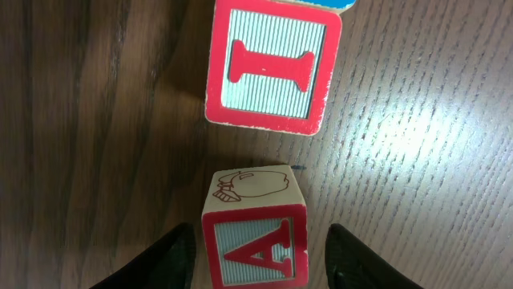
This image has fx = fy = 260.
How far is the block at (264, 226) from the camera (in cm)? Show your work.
Real size ≈ 3.0 cm
Opposite edges: (203, 229), (306, 225)
Size in pixels = √((306 - 203)² + (229 - 225)²) = 103 px
Depth = focal length · real size / size in pixels = 260 · 3.0 / 103 = 7.6 cm
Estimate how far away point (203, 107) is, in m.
0.094
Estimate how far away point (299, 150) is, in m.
0.101
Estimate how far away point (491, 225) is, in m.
0.115
